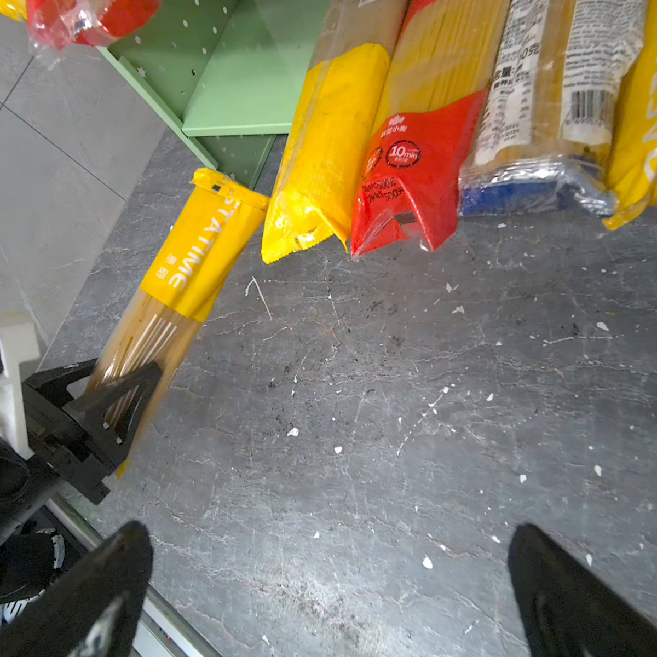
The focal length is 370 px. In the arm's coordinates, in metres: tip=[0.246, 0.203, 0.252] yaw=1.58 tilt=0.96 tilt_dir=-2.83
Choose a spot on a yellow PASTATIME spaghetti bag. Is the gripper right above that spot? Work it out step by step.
Yellow PASTATIME spaghetti bag: at (193, 267)
Spot straight below the gripper: (443, 516)
Offset right in the picture: about -0.175 m
Offset up in the picture: about 0.188 m
Picture right, in the arm's axes = (cos(yaw), sin(yaw)) = (cos(1.58), sin(1.58)) = (-0.009, 1.000)
Picture up, in the arm's axes = (-sin(yaw), cos(yaw)) = (-1.000, -0.009)
Move = offset right * picture right + offset up * picture up = -0.175 * (-0.009, 1.000) + 0.188 * (-1.000, -0.009) = (-0.186, -0.177) m
Target = tip + move = (0.246, 0.203) + (-0.186, -0.177) = (0.060, 0.026) m
Distance to move = sqrt((-0.186)^2 + (-0.177)^2) = 0.257 m
Lined up (within 0.02 m)? 0.257 >= 0.02, so no
